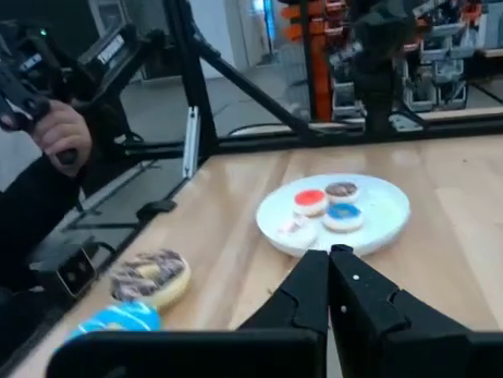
Distance from the end of the fingers to the white plate at (383, 219), please. Give it in cm. Just the number. Answer: 33.1
Distance from the end of the fingers to the blue donut at (118, 319), please. Give it in cm. Just the number. Answer: 28.1
Distance from the end of the fingers to the dark brown donut at (150, 276), please. Give it in cm. Just the number. Answer: 30.8
